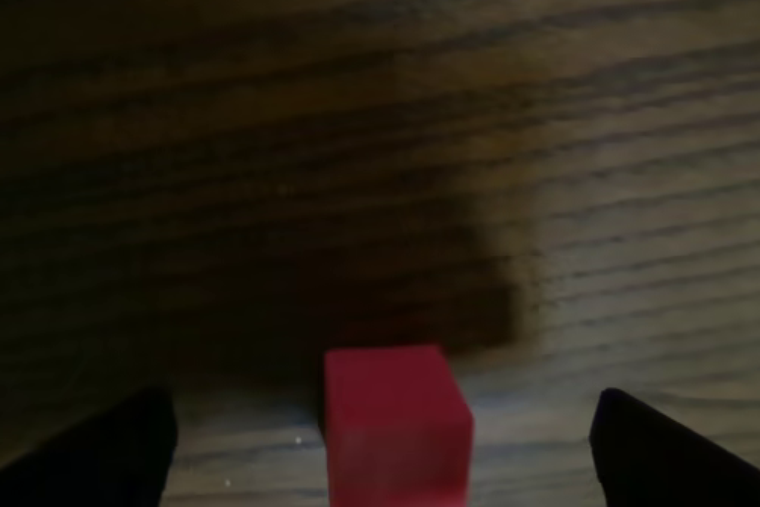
Measured in the wrist cam image, the red cube's vertical distance from the end effector's aim line is 0.3 inches up.
